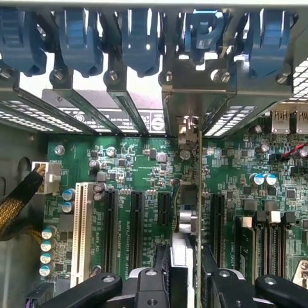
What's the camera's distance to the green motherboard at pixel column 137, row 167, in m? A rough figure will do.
0.20
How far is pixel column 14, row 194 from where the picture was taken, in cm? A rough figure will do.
14
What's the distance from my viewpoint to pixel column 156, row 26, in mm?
80
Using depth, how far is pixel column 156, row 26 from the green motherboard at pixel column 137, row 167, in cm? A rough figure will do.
13
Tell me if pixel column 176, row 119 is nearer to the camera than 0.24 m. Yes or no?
Yes
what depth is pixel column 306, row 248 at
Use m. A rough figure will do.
0.19
